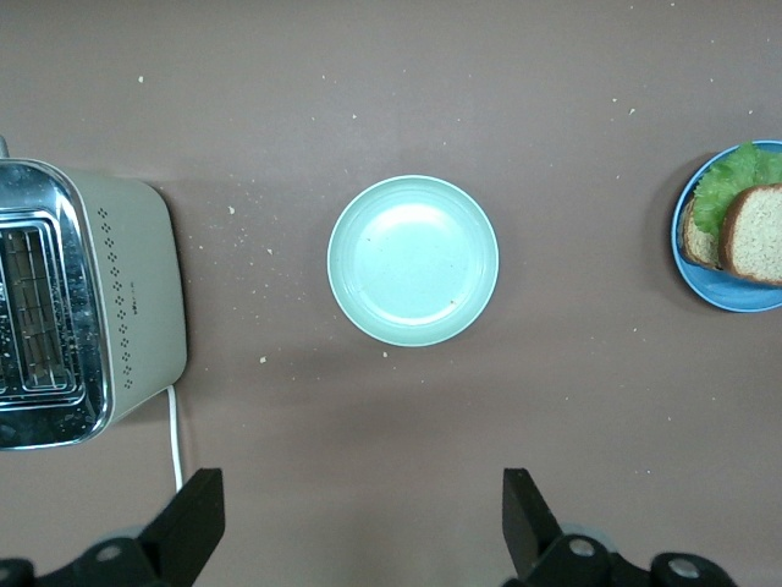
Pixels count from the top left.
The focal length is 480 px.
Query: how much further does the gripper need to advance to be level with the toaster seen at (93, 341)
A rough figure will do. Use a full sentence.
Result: The fingertips would come level with the toaster seen at (93, 341) after a forward move of 9 inches.
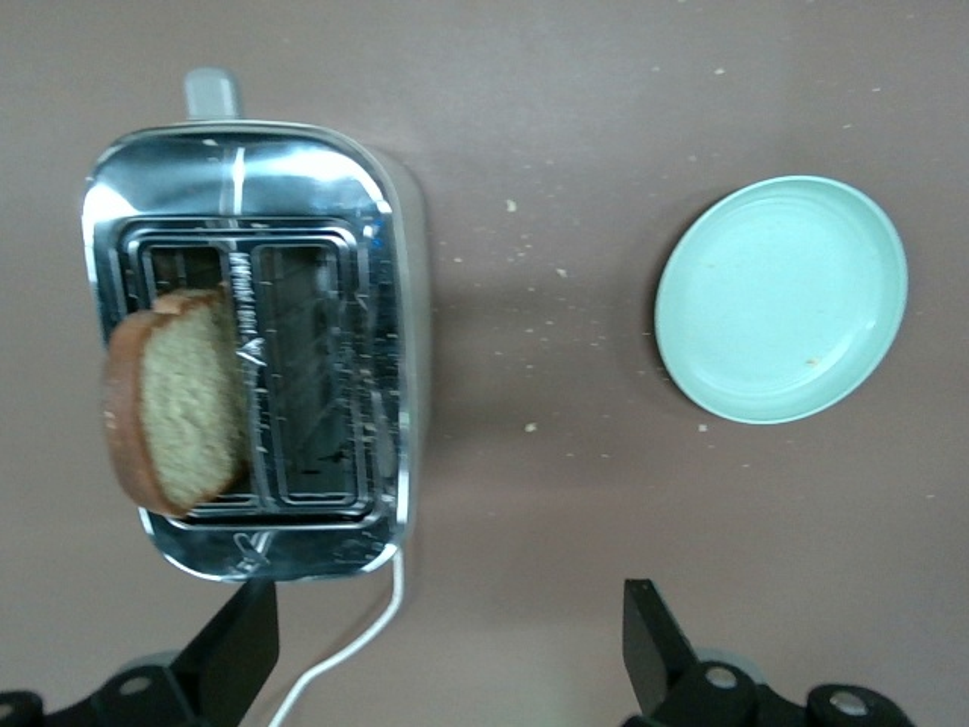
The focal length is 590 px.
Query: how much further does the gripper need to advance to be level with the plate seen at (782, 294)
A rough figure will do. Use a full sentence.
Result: The fingertips would come level with the plate seen at (782, 294) after a forward move of 13 inches.
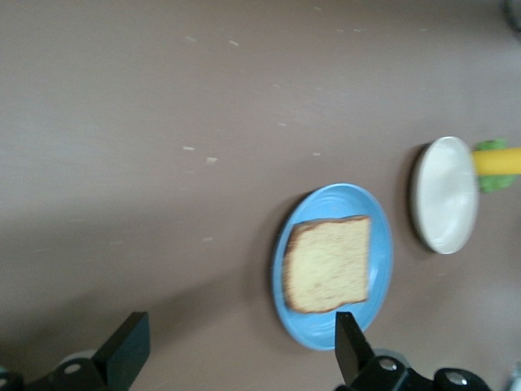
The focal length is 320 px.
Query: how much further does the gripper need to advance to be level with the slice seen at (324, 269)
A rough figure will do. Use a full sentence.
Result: The fingertips would come level with the slice seen at (324, 269) after a forward move of 8 inches.
